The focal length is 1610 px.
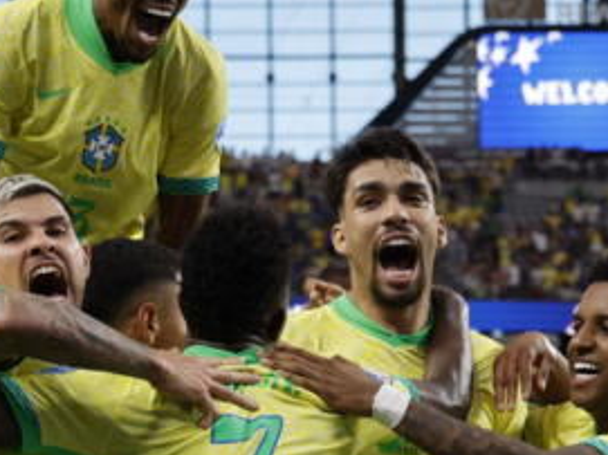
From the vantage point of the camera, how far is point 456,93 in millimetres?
43283

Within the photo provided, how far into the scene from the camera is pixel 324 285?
6.97 metres

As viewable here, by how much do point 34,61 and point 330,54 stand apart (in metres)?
45.8

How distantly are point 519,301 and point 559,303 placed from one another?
0.82 meters

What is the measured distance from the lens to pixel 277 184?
131 ft

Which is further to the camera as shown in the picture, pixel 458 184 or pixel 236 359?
pixel 458 184

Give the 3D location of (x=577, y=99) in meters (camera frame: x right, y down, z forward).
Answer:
(7.02, -3.28, 41.35)

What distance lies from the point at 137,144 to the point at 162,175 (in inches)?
17.8

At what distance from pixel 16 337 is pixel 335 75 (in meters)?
47.5

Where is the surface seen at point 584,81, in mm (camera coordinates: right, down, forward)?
(7198, -3742, 41381)

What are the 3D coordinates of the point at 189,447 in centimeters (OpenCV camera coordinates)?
(-37, 71, 518)

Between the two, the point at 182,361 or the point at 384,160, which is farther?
the point at 384,160

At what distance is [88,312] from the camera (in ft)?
18.7

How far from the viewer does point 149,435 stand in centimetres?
521

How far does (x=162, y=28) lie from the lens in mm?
6545

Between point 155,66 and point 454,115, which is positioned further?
point 454,115

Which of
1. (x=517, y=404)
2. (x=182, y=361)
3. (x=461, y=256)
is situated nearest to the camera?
(x=182, y=361)

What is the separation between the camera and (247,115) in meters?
51.9

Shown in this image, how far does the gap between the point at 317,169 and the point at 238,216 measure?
3556 cm

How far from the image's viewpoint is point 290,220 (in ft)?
124

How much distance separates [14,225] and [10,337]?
0.69 m

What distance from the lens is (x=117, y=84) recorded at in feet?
21.9

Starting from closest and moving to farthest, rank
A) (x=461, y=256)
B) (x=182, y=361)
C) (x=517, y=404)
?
(x=182, y=361) → (x=517, y=404) → (x=461, y=256)
